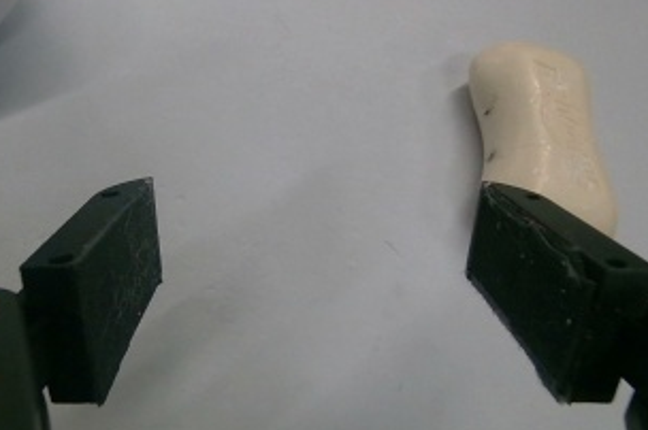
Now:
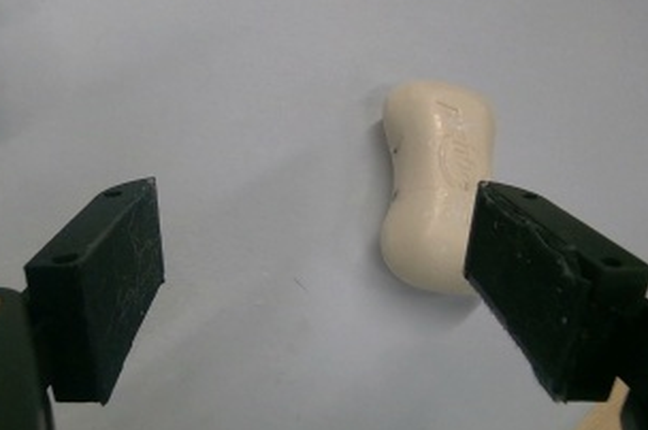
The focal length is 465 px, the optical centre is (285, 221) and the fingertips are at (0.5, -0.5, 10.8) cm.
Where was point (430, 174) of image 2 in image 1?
[534, 131]
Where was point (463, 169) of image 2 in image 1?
[567, 127]
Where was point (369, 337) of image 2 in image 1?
[467, 304]
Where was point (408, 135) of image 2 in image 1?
[503, 94]
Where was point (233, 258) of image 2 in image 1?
[320, 217]
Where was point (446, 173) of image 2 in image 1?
[551, 131]
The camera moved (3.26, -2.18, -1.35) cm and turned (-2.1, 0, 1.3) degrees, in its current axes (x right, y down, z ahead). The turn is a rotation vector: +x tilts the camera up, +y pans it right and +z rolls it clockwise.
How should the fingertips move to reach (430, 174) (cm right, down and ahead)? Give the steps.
Match in image 1: (534, 131)
Lens distortion: small
With the camera's turn undone = (534, 131) rotated by (2.1, 0, -1.3) degrees = (534, 107)
Parallax in x = 534 - 430 = 104 px
Pixels from centre = 534 - 285 = 249 px
Depth = (focal length * move right - pixels from centre * move ahead) / parallax = (465 * 3.26 - 249 * (-1.35)) / 104 = (1515.9 - (-336.15)) / 104 = 1852.05 / 104 = 17.8 cm
Right of the camera = (x - centre x) * depth / focal length = (430 - 285) * 17.8 / 465 = 5.6 cm
Down from the camera = (y - centre y) * depth / focal length = (174 - 221) * 17.8 / 465 = -1.8 cm
From the fingertips = (right, down, depth) - fingertips = (5.6, -1.8, 17.8) - (0.5, -0.5, 10.8) = (5.1, -1.3, 7.0) cm
If I closed now, would that point be between the fingertips? no
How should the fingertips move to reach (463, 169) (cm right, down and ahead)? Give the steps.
Match in image 1: (567, 127)
Lens distortion: small
With the camera's turn undone = (567, 127) rotated by (2.1, 0, -1.3) degrees = (567, 103)
Parallax in x = 567 - 463 = 104 px
Pixels from centre = 567 - 285 = 282 px
Depth = (focal length * move right - pixels from centre * move ahead) / parallax = (465 * 3.26 - 282 * (-1.35)) / 104 = (1515.9 - (-380.7)) / 104 = 1896.6 / 104 = 18.2 cm
Right of the camera = (x - centre x) * depth / focal length = (463 - 285) * 18.2 / 465 = 7.0 cm
Down from the camera = (y - centre y) * depth / focal length = (169 - 221) * 18.2 / 465 = -2.0 cm
From the fingertips = (right, down, depth) - fingertips = (7.0, -2.0, 18.2) - (0.5, -0.5, 10.8) = (6.5, -1.5, 7.4) cm
If I closed now, would that point be between the fingertips? no
